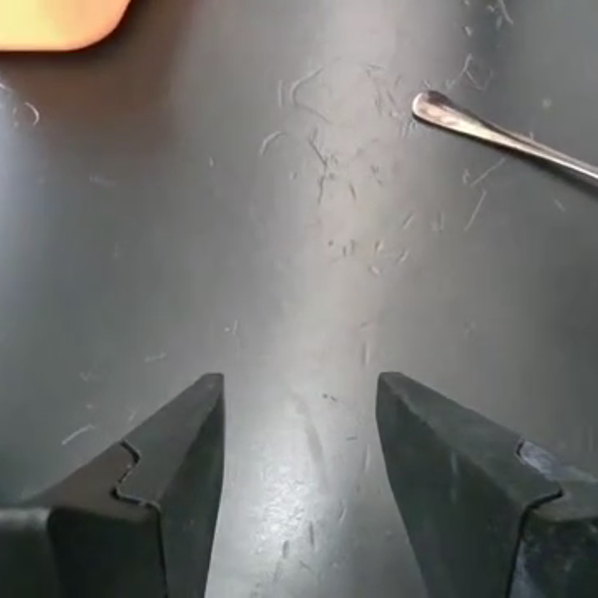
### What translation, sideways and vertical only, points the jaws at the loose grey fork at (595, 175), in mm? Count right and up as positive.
(+133, +30)

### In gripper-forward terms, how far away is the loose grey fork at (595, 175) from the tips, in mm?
132

